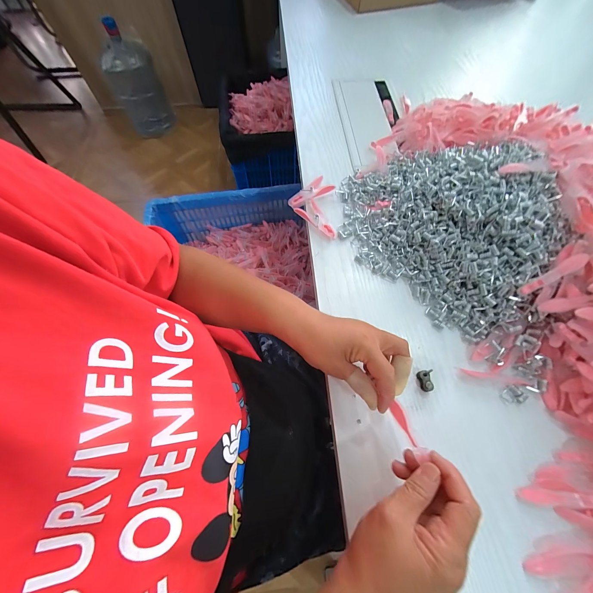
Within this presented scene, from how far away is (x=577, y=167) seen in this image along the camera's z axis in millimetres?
331

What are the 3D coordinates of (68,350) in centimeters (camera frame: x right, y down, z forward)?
(-14.1, 3.3, 16.2)

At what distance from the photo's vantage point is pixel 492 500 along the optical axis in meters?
0.268

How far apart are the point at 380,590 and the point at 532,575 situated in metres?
0.179

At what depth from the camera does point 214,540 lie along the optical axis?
20.3cm

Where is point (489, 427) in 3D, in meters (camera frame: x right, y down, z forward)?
(0.218, 0.148, 0.297)

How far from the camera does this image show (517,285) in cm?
31.6

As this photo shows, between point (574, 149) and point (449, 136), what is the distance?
0.162 m

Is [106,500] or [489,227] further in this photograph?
[489,227]

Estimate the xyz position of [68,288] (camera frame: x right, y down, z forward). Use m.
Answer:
(-0.147, -0.005, 0.170)

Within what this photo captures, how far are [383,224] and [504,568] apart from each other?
0.400 metres

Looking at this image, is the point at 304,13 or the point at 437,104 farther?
the point at 304,13

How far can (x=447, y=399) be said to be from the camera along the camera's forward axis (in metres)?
0.312

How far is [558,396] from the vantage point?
0.985ft

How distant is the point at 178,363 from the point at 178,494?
0.093m

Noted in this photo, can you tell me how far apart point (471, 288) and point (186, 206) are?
2.897ft

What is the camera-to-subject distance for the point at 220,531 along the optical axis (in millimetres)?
207

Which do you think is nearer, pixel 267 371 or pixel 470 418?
pixel 470 418

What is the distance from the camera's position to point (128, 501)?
16.9cm

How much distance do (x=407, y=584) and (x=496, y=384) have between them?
22.8 cm

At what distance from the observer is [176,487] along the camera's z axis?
191 mm

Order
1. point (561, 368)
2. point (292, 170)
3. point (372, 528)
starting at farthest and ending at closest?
point (292, 170)
point (561, 368)
point (372, 528)

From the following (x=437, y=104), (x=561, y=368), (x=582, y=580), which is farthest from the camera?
(x=437, y=104)
